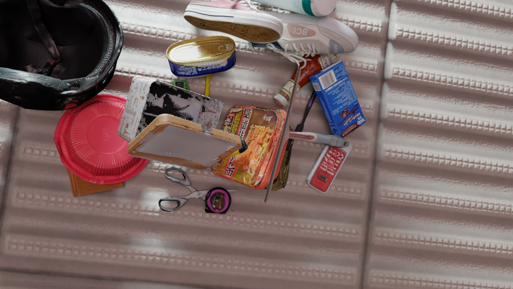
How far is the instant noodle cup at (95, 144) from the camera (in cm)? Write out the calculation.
Edges: (91, 98), (122, 182)
Physical span ≈ 18.2 cm
Span in pixels = √((122 - 91)² + (182 - 98)²) = 90 px
Focal length ≈ 370 px
Depth = focal length × physical span / span in pixels = 370 × 18.2 / 90 = 74.8 cm
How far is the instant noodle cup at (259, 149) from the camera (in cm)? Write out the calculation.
Edges: (259, 107), (238, 183)
Physical span ≈ 16.5 cm
Span in pixels = √((259 - 238)² + (183 - 107)²) = 79 px
Depth = focal length × physical span / span in pixels = 370 × 16.5 / 79 = 77.3 cm
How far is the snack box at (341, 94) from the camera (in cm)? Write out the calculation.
Edges: (325, 68), (352, 132)
Physical span ≈ 15.6 cm
Span in pixels = √((352 - 325)² + (132 - 68)²) = 69 px
Depth = focal length × physical span / span in pixels = 370 × 15.6 / 69 = 83.7 cm
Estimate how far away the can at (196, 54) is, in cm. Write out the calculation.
Edges: (168, 61), (235, 51)
Physical span ≈ 14.7 cm
Span in pixels = √((235 - 168)² + (61 - 51)²) = 68 px
Depth = focal length × physical span / span in pixels = 370 × 14.7 / 68 = 80.0 cm
